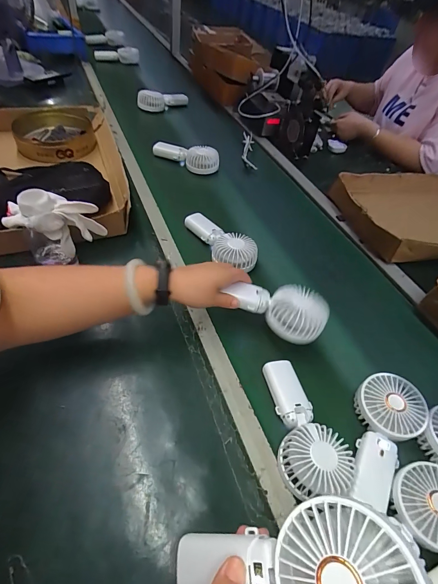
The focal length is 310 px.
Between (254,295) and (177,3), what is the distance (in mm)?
1382

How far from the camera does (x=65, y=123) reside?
0.803 metres

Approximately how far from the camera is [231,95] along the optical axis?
1.151 m

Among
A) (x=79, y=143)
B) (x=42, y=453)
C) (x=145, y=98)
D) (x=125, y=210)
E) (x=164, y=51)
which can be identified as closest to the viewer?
(x=42, y=453)

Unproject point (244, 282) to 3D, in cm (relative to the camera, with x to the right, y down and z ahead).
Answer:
(3.8, -1.3, 48.6)

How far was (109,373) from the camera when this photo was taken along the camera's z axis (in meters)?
0.440

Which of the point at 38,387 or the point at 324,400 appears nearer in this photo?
the point at 38,387

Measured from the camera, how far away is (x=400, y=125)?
1080mm

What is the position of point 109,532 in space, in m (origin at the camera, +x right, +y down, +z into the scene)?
(-0.117, 0.257, 0.318)

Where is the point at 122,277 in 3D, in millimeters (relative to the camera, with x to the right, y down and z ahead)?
(-125, -18, 401)

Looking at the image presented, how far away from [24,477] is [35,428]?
0.178ft

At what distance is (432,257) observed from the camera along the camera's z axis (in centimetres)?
69.4

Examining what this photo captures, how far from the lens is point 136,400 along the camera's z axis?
16.33 inches

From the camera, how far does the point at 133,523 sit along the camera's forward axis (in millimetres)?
325

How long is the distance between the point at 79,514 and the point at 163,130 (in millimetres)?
973

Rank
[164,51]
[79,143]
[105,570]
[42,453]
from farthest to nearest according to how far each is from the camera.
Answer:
[164,51]
[79,143]
[42,453]
[105,570]

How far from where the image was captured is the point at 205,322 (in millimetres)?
523

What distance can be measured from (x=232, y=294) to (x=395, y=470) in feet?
0.996

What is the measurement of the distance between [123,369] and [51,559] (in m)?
0.219

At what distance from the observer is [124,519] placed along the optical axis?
327 mm

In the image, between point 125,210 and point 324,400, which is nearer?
point 324,400

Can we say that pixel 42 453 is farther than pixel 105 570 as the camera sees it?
Yes

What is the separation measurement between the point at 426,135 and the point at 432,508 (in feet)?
3.394
